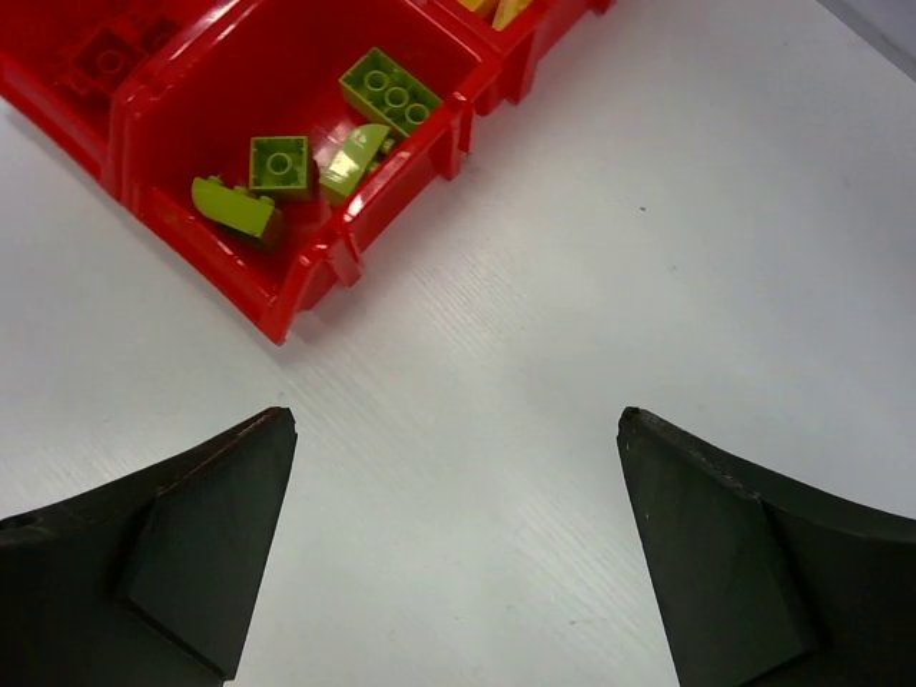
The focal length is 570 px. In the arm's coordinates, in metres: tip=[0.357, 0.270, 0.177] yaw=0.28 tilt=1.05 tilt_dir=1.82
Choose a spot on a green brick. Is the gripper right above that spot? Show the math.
Green brick: pixel (377, 86)
Spot straight below the gripper: (442, 438)
Gap right in the picture ~ -0.039 m
Gap up in the picture ~ 0.206 m
Picture right, in the arm's axes = (cos(yaw), sin(yaw)) = (cos(0.28), sin(0.28)) = (0.961, 0.276)
Picture up, in the arm's axes = (-sin(yaw), cos(yaw)) = (-0.276, 0.961)
Move = gap right * picture right + gap up * picture up = -0.039 * (0.961, 0.276) + 0.206 * (-0.276, 0.961) = (-0.094, 0.187) m
Goal = tip + move = (0.357, 0.270) + (-0.094, 0.187) = (0.263, 0.457) m
Distance to move = sqrt((-0.094)**2 + 0.187**2) = 0.209 m
Lined up (within 0.02 m)? 0.209 >= 0.02, so no
